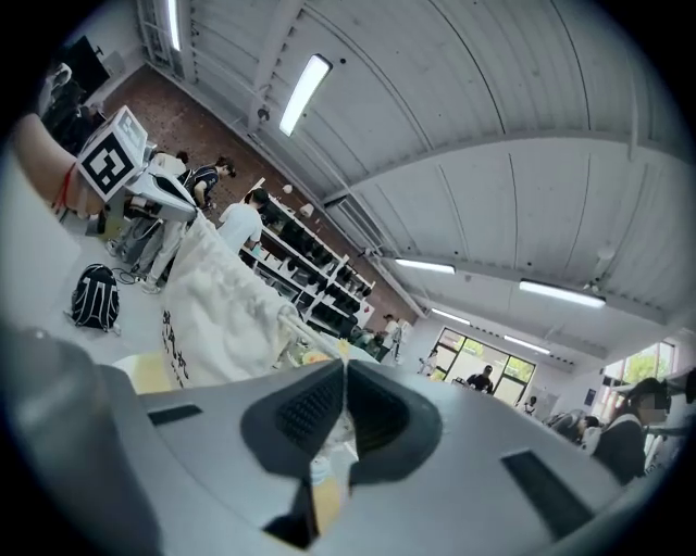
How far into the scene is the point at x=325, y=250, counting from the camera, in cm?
292.9

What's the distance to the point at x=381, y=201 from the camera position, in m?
2.561

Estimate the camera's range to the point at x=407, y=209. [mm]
2366

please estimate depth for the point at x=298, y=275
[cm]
276.2

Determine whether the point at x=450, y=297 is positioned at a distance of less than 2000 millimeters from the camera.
no

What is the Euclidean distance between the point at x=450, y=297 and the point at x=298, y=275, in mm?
3807

